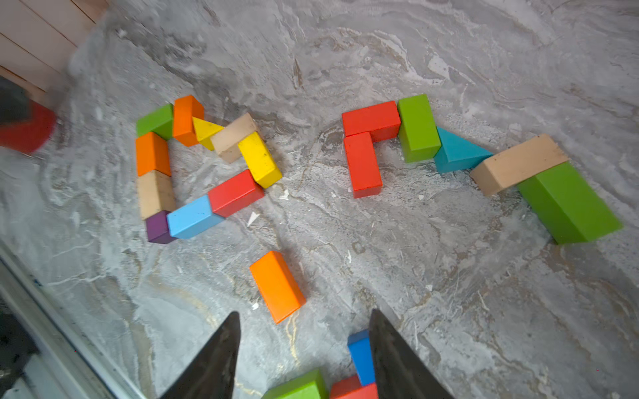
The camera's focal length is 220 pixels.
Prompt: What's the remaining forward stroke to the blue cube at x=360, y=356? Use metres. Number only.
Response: 0.052

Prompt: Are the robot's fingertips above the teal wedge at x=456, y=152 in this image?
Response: no

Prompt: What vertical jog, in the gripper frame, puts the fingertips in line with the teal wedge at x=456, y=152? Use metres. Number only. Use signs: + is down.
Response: -0.027

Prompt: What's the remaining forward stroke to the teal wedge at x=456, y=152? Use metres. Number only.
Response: 0.154

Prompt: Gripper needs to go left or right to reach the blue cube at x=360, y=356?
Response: right

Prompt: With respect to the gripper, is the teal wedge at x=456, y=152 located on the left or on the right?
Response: right

